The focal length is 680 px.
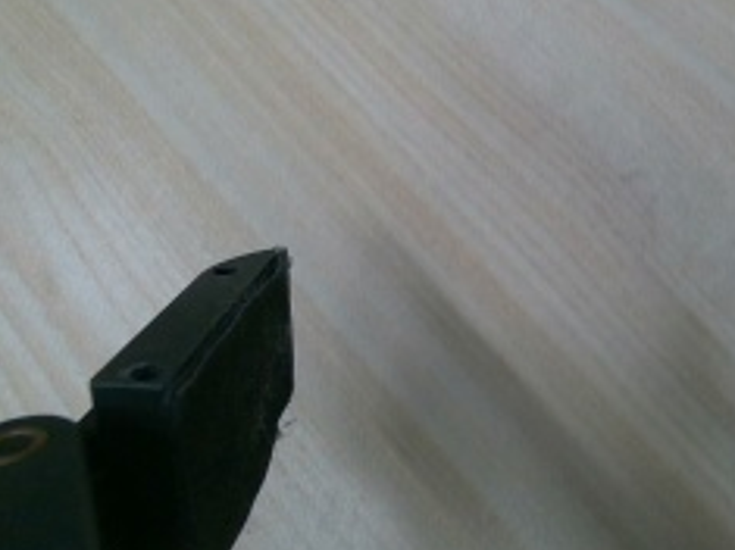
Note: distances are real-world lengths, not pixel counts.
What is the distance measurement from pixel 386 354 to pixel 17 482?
71 mm

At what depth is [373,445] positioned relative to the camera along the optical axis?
4.86 inches

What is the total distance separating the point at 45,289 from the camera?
5.58 inches

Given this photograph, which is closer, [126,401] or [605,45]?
[126,401]

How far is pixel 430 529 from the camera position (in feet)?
0.392

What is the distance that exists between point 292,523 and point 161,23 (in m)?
0.103

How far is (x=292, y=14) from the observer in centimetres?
13.9

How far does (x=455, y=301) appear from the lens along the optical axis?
12.4cm

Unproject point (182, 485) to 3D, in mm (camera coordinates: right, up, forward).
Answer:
(-17, -20, 69)

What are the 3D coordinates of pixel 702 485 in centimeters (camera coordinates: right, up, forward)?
(5.7, -3.6, 11.1)

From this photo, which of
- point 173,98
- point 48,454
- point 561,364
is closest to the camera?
point 48,454

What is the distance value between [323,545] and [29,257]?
0.080 meters

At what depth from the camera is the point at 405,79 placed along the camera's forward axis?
132mm

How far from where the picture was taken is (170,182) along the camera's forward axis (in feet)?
0.458

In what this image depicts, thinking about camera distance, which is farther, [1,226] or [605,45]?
[1,226]

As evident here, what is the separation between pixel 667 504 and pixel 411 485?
44 mm

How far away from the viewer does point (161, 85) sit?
0.143m

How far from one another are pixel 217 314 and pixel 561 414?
0.067 meters

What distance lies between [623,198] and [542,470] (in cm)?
5.1

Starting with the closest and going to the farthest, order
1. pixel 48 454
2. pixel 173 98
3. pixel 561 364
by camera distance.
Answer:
pixel 48 454, pixel 561 364, pixel 173 98

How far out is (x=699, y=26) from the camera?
0.121m

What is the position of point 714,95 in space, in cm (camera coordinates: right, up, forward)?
(6.5, 3.4, 11.9)

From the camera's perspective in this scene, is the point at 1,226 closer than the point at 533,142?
No
